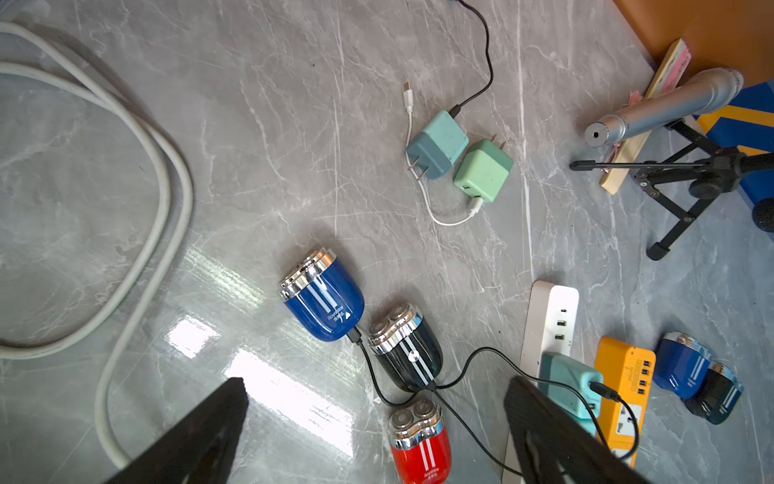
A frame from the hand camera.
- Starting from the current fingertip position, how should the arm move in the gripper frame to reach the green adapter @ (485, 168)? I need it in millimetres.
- right: 104 millimetres; up: 25 millimetres; forward: 201 millimetres
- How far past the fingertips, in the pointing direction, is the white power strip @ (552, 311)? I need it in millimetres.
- about 162 millimetres
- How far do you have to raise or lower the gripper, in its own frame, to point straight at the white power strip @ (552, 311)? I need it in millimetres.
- down: 108 millimetres
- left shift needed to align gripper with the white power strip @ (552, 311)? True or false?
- false
